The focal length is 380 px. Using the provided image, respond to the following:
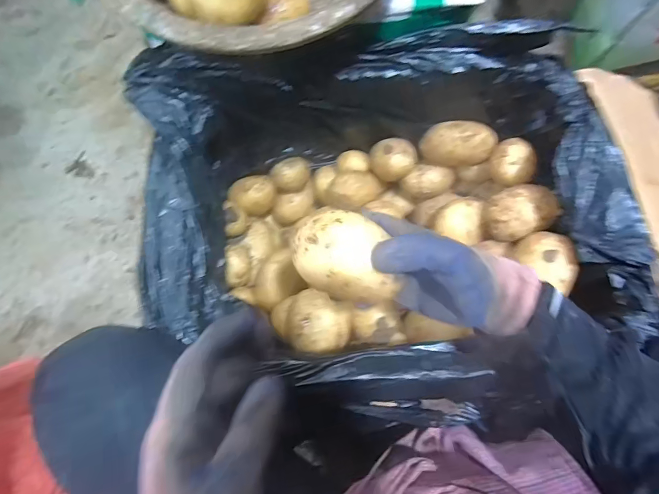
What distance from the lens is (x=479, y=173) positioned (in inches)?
21.90

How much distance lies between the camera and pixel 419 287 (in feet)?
1.075

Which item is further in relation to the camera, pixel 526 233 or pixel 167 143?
pixel 526 233

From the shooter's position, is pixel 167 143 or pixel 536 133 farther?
pixel 536 133

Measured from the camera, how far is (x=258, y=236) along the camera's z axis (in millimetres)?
588

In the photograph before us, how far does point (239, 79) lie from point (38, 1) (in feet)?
2.877

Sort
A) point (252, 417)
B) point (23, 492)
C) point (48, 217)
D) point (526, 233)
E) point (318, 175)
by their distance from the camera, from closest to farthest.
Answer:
point (252, 417) < point (23, 492) < point (526, 233) < point (318, 175) < point (48, 217)

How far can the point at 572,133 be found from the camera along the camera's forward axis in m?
0.424

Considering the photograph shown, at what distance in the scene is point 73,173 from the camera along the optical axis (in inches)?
31.24

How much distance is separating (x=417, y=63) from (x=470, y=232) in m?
0.231

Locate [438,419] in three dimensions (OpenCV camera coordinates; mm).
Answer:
(120, 189, 416)

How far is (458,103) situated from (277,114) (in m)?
0.236

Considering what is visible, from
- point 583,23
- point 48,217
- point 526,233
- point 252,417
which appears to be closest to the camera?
point 252,417

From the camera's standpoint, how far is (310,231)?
11.65 inches

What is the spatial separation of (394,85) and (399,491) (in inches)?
17.47

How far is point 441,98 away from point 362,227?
0.956 feet

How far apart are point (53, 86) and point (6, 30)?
0.702 feet

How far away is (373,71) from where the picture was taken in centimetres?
44.9

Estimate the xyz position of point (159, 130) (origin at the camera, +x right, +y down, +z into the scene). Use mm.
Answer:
(-189, -130, 428)

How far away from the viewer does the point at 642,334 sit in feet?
1.191

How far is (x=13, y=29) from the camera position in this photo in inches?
36.06

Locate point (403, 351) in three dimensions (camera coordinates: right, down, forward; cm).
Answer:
(7.1, 10.1, 36.8)

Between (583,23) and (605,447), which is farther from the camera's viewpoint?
(583,23)
